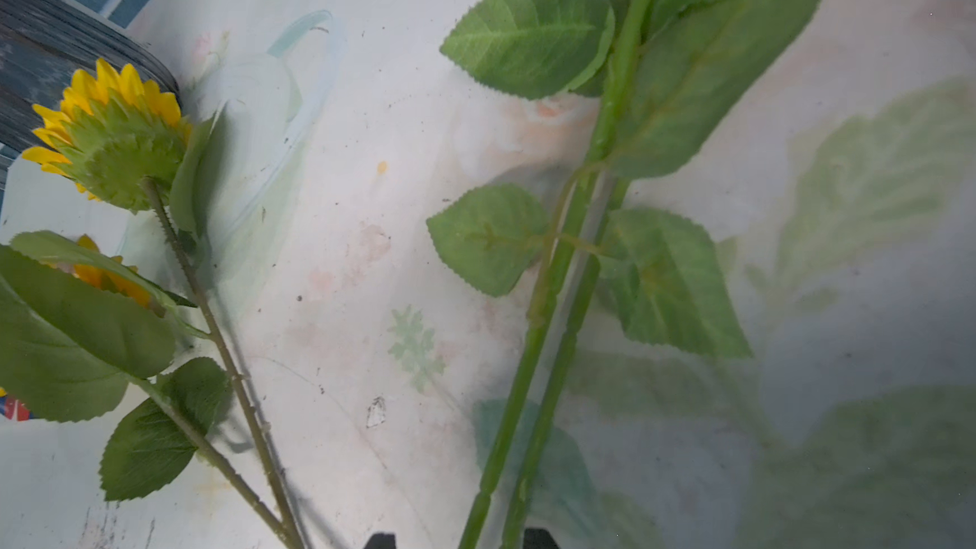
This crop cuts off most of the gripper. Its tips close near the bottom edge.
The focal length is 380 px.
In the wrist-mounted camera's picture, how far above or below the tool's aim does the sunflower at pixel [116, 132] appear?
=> Up: 0.086 m
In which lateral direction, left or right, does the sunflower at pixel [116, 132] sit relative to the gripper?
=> Left
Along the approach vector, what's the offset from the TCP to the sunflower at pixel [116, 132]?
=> Around 0.175 m
